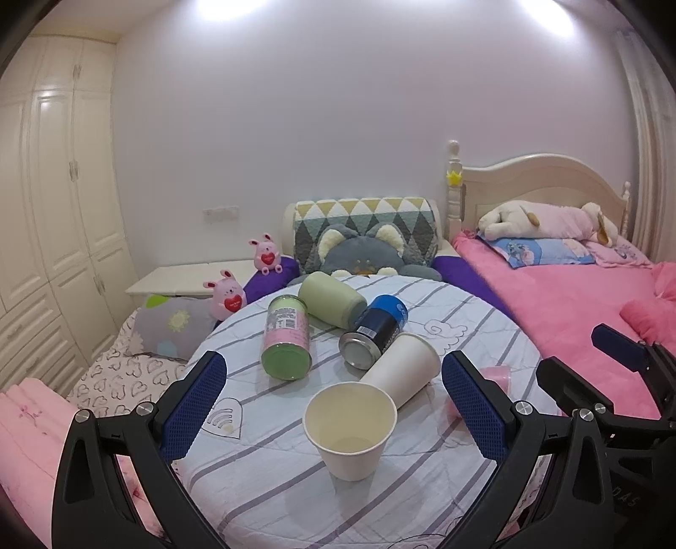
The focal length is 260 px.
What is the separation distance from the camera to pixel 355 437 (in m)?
0.236

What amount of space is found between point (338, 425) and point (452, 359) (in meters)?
0.171

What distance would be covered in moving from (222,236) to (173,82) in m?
1.086

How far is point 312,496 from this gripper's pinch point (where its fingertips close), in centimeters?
17.6

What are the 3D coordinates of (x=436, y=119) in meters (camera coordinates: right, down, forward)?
(0.519, -0.785, 1.050)

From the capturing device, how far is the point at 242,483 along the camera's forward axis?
18.8 cm

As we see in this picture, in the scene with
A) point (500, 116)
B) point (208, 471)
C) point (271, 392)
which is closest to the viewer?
point (208, 471)

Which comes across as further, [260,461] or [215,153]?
[215,153]

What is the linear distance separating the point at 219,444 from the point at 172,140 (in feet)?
5.387

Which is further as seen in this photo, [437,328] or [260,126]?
[260,126]

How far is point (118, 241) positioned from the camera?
145.4 cm

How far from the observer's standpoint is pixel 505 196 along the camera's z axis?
1131 millimetres

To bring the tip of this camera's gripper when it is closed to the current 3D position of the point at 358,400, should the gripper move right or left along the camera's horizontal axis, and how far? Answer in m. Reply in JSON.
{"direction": "right", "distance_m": 0.023}

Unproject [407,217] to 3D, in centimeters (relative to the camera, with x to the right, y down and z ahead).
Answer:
(34.4, -27.3, 113.8)

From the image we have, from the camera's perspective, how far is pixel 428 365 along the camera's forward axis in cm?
26.9

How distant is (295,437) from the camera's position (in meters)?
0.244

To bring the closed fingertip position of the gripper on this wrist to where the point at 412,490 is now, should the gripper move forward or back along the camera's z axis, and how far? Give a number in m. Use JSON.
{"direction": "forward", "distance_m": 0.042}

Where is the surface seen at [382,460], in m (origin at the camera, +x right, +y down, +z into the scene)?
(0.050, 0.184, 0.211)

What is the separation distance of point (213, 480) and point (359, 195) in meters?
1.283

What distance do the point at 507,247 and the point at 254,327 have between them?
42.02 inches

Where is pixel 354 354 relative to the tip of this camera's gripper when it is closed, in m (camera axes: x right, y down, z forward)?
(0.030, 0.066, 0.203)

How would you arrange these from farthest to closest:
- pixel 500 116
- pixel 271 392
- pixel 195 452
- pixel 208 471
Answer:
pixel 500 116 > pixel 271 392 > pixel 195 452 > pixel 208 471

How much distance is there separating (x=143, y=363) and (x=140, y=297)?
515 millimetres

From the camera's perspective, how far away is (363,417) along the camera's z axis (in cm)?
21.9

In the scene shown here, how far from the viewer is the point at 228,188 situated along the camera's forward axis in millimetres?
1321

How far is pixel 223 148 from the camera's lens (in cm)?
121.8

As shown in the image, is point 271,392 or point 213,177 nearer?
point 271,392
